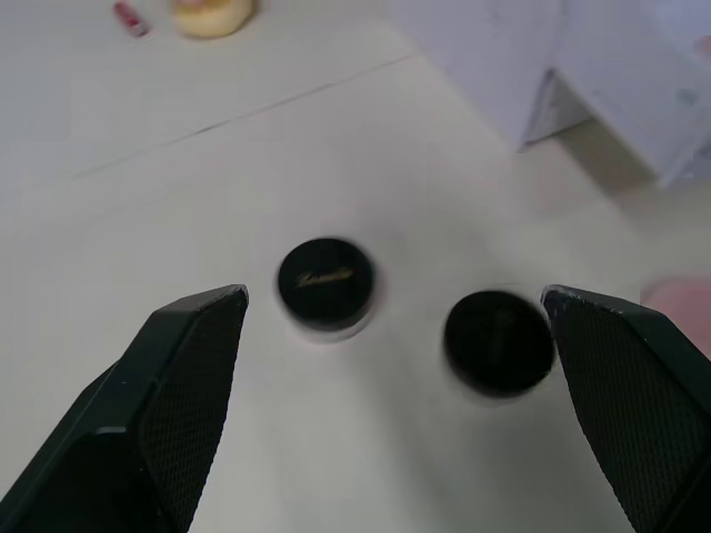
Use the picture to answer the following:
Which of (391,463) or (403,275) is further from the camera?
(403,275)

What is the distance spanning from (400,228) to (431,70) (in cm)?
15.6

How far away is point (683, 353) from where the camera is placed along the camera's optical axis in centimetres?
6.6

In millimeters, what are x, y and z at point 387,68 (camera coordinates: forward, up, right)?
(351, 156, 26)

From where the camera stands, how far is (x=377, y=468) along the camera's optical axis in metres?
0.196

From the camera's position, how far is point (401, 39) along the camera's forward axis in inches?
14.50

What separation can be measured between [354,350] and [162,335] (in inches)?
6.60

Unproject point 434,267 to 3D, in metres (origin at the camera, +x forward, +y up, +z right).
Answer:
(0.252, -0.002, 0.046)

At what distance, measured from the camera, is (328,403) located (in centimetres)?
21.5

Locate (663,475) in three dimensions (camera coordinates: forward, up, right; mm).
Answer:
(63, -31, 45)

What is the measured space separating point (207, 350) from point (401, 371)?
159 millimetres

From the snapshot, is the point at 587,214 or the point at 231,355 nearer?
the point at 231,355

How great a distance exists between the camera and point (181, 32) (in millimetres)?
397

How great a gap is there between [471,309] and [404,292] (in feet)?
0.149

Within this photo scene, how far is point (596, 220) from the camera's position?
255 mm

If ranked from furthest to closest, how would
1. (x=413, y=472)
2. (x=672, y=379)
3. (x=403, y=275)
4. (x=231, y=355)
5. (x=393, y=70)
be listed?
(x=393, y=70) → (x=403, y=275) → (x=413, y=472) → (x=231, y=355) → (x=672, y=379)

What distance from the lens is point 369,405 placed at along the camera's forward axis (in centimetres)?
21.3

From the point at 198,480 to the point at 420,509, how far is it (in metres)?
0.142

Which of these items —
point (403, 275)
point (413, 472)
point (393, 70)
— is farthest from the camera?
point (393, 70)

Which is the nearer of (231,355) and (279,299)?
(231,355)

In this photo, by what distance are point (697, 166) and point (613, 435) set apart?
168mm

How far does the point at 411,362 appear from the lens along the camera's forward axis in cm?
22.3

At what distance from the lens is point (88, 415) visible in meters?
0.056
